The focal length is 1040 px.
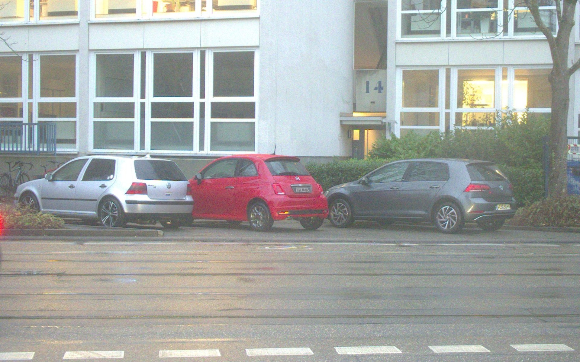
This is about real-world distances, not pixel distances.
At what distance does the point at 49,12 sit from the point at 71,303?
21.3 m

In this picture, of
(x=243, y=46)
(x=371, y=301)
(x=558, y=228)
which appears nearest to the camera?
(x=371, y=301)

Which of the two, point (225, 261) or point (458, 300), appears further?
point (225, 261)

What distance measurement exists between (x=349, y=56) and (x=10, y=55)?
10.7 metres

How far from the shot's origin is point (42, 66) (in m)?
30.1

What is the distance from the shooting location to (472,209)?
19482 mm

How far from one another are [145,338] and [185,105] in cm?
2616

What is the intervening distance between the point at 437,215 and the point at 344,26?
552 inches

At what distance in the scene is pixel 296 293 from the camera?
11.3m

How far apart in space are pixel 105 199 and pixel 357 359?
1201 cm

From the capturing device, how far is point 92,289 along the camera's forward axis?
1138cm

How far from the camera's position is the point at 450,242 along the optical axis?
60.1ft

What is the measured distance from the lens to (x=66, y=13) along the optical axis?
98.7ft

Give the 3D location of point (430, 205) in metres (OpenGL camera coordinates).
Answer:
(2.78, -0.55, -20.10)

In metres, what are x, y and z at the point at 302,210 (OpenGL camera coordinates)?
(0.27, -0.62, -19.65)

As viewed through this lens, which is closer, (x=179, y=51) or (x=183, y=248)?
(x=183, y=248)

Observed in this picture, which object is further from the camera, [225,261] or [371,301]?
[225,261]

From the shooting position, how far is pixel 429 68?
33.3 m

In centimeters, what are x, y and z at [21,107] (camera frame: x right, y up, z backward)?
(-897, 234, -3484)

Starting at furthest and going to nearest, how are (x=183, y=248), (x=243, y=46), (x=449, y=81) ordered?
1. (x=449, y=81)
2. (x=243, y=46)
3. (x=183, y=248)

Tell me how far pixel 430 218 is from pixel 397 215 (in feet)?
2.50

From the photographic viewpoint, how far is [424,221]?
20220mm

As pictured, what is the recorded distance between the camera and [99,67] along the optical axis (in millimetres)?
29464
